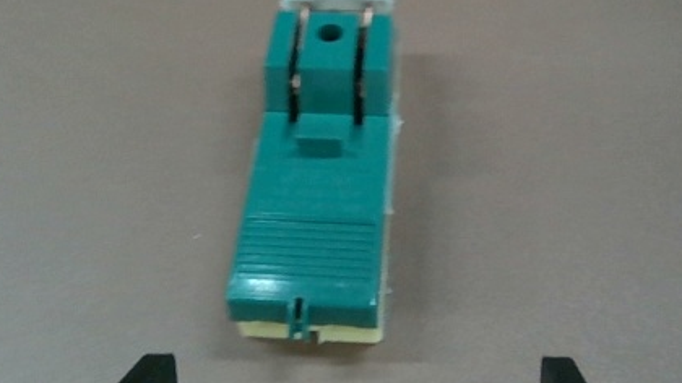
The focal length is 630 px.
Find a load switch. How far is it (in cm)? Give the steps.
Position in the image: (315, 198)
Endpoints: (259, 138), (395, 149)
Apparent size = √((395 − 259)² + (149 − 138)²) = 136 px
Actual size ≈ 4.5 cm
Depth = focal length × actual size ÷ apparent size = 630 × 4.5 ÷ 136 = 20.8 cm
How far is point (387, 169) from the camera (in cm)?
20.2
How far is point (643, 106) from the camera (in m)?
0.258
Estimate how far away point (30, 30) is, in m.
0.283
